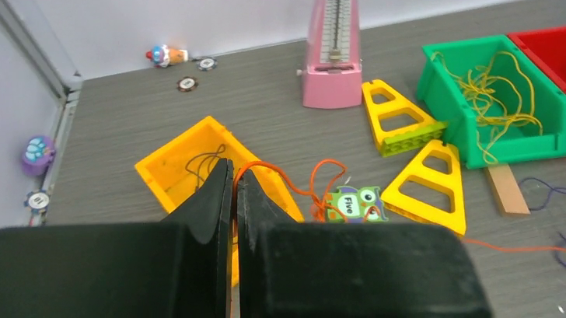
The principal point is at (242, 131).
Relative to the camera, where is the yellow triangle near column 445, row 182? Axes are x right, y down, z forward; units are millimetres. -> (253, 63, 417)
